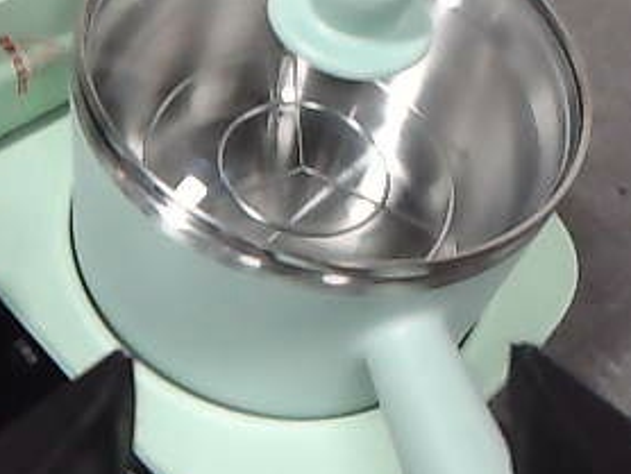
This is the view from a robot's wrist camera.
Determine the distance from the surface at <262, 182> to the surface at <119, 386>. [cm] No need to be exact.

About 21 centimetres.

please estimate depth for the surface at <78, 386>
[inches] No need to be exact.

About 4 inches.

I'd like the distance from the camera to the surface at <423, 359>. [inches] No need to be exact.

About 11 inches.

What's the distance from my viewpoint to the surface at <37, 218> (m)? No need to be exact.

About 0.36 metres.

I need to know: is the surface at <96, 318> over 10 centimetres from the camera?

Yes.

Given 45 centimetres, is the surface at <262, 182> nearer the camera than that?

Yes.

